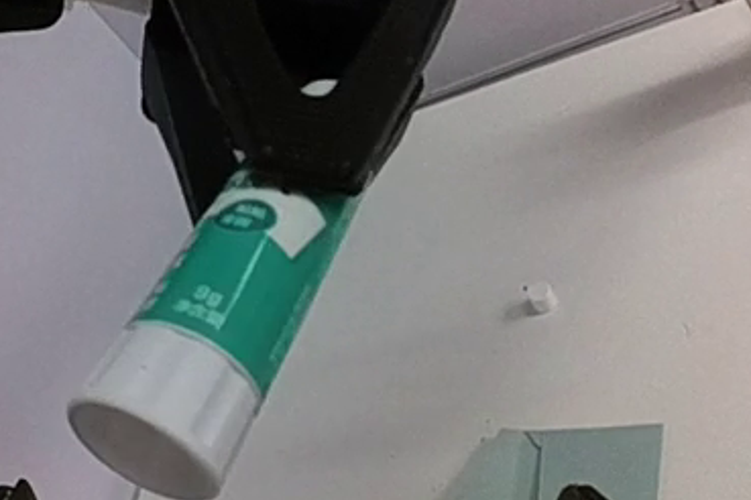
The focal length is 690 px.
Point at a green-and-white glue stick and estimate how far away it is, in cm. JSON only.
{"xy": [169, 401], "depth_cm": 7.1}
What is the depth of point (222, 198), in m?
0.097
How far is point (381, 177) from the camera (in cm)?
81.4
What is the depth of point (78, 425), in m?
0.073
